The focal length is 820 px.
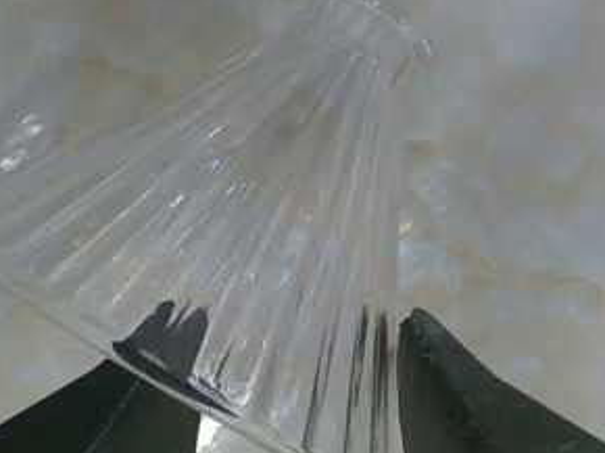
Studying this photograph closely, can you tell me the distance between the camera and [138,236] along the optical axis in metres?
0.182

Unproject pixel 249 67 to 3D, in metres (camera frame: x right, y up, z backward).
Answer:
(-0.012, 0.035, -0.178)

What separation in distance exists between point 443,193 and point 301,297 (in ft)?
0.139

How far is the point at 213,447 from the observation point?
206 millimetres

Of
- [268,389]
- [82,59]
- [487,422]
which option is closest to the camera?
[487,422]

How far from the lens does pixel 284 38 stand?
17.8 centimetres

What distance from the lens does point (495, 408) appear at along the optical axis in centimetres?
9.6

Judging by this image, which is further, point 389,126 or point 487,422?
point 389,126

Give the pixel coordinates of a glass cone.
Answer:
(218, 205)

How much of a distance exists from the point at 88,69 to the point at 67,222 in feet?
0.111

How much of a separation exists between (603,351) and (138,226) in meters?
0.128

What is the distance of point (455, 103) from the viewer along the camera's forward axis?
0.190 metres

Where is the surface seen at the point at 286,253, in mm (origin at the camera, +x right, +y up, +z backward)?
(-4, -6, -186)

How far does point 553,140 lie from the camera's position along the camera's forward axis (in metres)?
0.198

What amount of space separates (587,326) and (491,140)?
0.059 meters

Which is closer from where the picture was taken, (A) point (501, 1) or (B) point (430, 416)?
(B) point (430, 416)

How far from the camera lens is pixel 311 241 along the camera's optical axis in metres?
0.187

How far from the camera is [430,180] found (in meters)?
0.195
